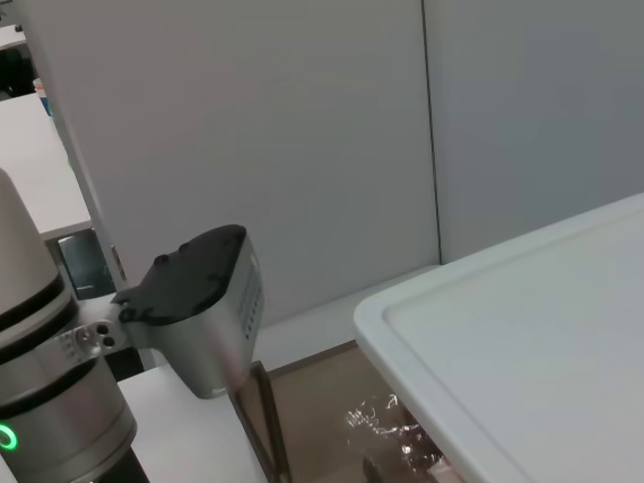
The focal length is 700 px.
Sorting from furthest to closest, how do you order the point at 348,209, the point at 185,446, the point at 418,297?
1. the point at 348,209
2. the point at 185,446
3. the point at 418,297

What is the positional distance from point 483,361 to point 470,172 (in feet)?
1.452

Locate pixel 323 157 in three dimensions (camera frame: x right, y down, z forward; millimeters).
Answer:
(2, -87, 724)

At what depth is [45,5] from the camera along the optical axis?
1.776ft

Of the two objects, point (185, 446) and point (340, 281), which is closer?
point (185, 446)

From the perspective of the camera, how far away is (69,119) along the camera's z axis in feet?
1.945

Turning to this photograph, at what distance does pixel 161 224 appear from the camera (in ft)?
2.227

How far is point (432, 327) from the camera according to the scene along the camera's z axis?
37.2cm

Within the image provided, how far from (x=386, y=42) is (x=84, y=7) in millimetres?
287

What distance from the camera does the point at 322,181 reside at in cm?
73.9

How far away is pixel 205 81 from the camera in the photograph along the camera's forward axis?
2.063 ft

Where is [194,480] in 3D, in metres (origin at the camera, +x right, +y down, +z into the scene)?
(-0.099, 0.187, 0.548)

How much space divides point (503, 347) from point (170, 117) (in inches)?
15.41

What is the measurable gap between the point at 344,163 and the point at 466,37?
17.0cm

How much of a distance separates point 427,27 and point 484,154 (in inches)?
5.69

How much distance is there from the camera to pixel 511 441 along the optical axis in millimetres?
314

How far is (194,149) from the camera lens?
65.6 centimetres

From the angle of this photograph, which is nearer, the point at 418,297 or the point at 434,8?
the point at 418,297

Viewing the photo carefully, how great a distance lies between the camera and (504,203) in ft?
2.526

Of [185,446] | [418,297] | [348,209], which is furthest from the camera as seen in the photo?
[348,209]

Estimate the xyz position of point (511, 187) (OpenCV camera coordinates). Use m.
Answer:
(0.199, -0.057, 0.754)

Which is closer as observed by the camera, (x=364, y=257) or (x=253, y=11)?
(x=253, y=11)

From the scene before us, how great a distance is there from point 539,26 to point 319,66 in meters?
0.200
